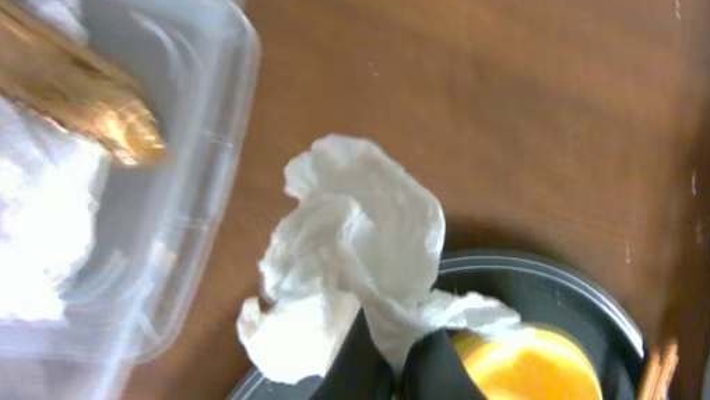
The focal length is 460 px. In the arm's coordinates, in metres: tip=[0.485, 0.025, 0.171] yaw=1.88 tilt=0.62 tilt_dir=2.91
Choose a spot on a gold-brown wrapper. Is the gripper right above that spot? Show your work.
Gold-brown wrapper: pixel (45, 72)
Where the gripper would land: (293, 225)
Offset right in the picture ≈ -0.114 m
Offset up in the picture ≈ 0.073 m
Picture right, in the arm's axes = (cos(yaw), sin(yaw)) = (cos(1.88), sin(1.88)) = (-0.304, 0.953)
Picture up, in the arm's axes = (-sin(yaw), cos(yaw)) = (-0.953, -0.304)
Move = offset right * picture right + offset up * picture up = -0.114 * (-0.304, 0.953) + 0.073 * (-0.953, -0.304) = (-0.035, -0.131) m
Goal = tip + move = (0.485, 0.025) + (-0.035, -0.131) = (0.450, -0.106) m
Length of the move = sqrt((-0.035)^2 + (-0.131)^2) = 0.136 m
Lined up (within 0.02 m)? 0.136 >= 0.02, so no
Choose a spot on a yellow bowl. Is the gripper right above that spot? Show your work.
Yellow bowl: pixel (533, 365)
Where the gripper would land: (293, 225)
Offset right in the picture ≈ 0.138 m
Offset up in the picture ≈ -0.082 m
Picture right, in the arm's axes = (cos(yaw), sin(yaw)) = (cos(1.88), sin(1.88)) = (-0.304, 0.953)
Picture up, in the arm's axes = (-sin(yaw), cos(yaw)) = (-0.953, -0.304)
Move = offset right * picture right + offset up * picture up = 0.138 * (-0.304, 0.953) + (-0.082) * (-0.953, -0.304) = (0.036, 0.156) m
Goal = tip + move = (0.485, 0.025) + (0.036, 0.156) = (0.521, 0.181) m
Length of the move = sqrt(0.036^2 + 0.156^2) = 0.160 m
Lined up (within 0.02 m)? 0.160 >= 0.02, so no
